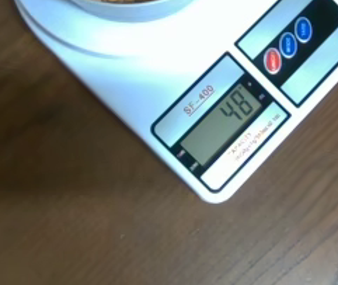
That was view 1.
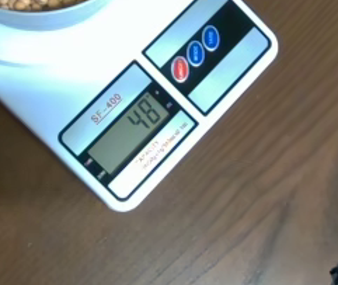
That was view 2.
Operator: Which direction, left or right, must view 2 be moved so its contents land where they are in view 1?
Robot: right
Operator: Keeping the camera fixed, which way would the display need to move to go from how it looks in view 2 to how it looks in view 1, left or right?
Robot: right
